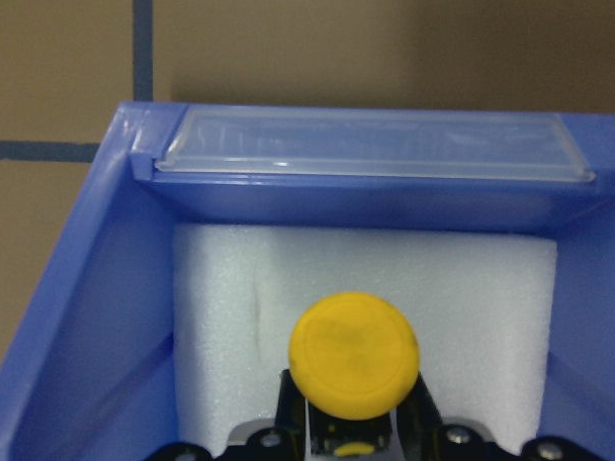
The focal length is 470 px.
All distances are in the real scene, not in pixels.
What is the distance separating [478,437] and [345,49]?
0.592 feet

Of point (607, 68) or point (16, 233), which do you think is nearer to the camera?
point (607, 68)

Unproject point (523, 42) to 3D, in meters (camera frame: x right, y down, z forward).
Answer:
(0.103, -0.090, 0.221)

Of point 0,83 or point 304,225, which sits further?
point 0,83

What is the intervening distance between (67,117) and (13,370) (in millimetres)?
154

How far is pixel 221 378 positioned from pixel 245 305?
0.130ft

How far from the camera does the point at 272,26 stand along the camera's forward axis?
226 mm

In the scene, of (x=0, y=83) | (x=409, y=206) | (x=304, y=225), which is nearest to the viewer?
(x=409, y=206)

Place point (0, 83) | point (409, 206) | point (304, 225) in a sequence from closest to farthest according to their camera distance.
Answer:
point (409, 206)
point (304, 225)
point (0, 83)

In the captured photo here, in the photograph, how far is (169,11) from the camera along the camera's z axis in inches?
8.95

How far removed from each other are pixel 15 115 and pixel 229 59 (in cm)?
11.2

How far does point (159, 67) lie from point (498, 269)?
18.8cm

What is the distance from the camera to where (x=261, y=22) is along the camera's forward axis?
226 mm

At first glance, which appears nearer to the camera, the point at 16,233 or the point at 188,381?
the point at 188,381

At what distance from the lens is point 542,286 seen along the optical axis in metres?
0.21

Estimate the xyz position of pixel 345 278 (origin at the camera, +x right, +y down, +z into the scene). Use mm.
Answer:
(18, 22, 217)

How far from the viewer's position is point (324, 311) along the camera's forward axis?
5.77 inches

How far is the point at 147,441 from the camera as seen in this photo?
20.2 centimetres

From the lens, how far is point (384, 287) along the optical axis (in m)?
0.22

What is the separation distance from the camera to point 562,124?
178 millimetres

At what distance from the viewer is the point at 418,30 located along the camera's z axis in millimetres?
223

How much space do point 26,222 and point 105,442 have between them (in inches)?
5.36

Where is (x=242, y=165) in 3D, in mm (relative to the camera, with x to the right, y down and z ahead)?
(-23, -23, 170)
